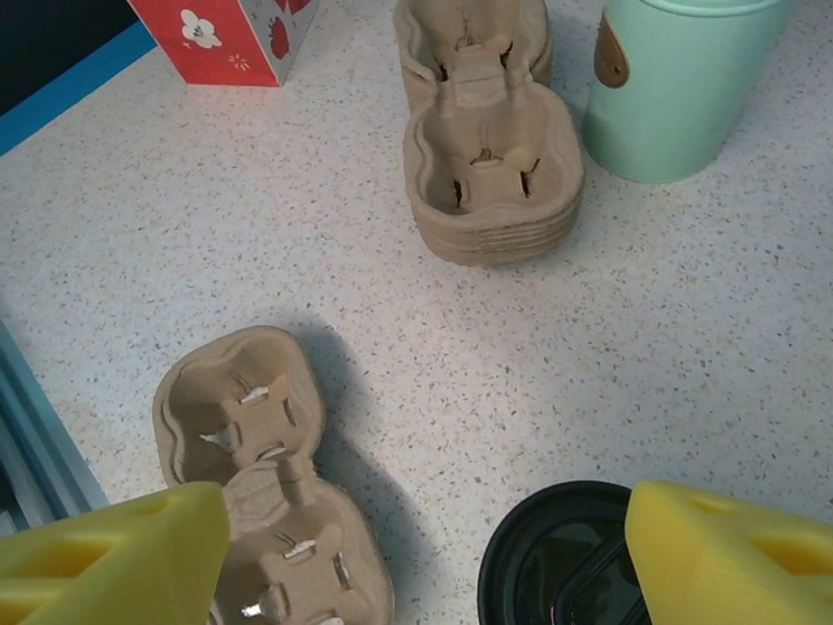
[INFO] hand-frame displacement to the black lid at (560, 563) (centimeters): right by 5.0, down by 9.1 and forward by 5.9
